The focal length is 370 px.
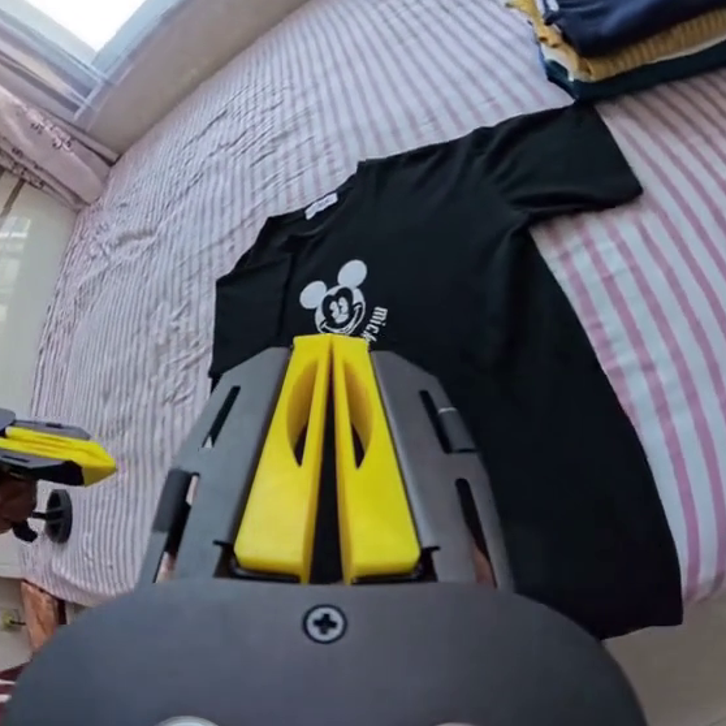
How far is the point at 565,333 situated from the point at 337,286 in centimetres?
32.4

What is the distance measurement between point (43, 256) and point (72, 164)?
0.492 meters

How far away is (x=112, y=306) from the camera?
0.962m

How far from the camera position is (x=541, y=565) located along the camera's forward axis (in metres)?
0.321

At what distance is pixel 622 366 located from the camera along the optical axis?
1.104 ft

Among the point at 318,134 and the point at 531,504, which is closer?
the point at 531,504

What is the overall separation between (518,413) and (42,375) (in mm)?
1648

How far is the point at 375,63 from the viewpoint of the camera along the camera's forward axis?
0.676 m

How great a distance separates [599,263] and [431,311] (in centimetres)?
21.5

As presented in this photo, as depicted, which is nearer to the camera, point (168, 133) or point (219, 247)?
point (219, 247)

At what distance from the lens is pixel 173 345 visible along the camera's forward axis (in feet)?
2.416

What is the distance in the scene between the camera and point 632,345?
33.5 centimetres

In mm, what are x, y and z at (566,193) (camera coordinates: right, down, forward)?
(262, -208, 394)

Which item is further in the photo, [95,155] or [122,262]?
[95,155]

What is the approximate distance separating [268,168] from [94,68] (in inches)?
59.00

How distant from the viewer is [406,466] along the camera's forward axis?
77 mm

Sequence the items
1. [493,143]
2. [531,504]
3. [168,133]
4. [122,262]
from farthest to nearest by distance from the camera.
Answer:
[168,133] > [122,262] > [493,143] > [531,504]

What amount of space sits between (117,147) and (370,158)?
5.768 feet

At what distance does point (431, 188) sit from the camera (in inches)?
20.06

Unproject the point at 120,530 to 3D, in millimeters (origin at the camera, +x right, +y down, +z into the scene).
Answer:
(-534, 387, 659)

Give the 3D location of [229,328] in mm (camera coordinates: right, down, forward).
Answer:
(-246, -63, 643)

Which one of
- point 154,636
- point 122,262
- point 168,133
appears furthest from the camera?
point 168,133

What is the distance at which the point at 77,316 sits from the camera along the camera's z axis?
1105mm
